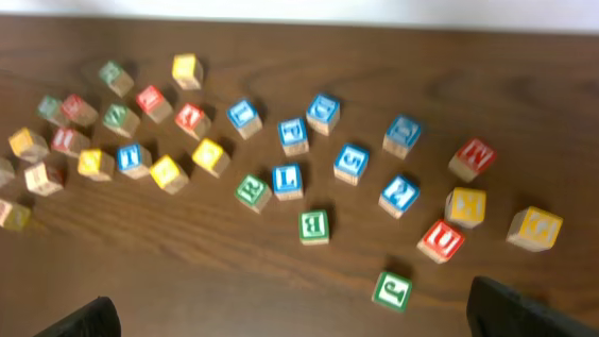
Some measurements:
Horizontally, the block at [535, 223] falls on this side of the gripper in the photo: right
In this photo, the way the block at [535, 223] must go, left or right, to reach the cube at [439, 245] is left.
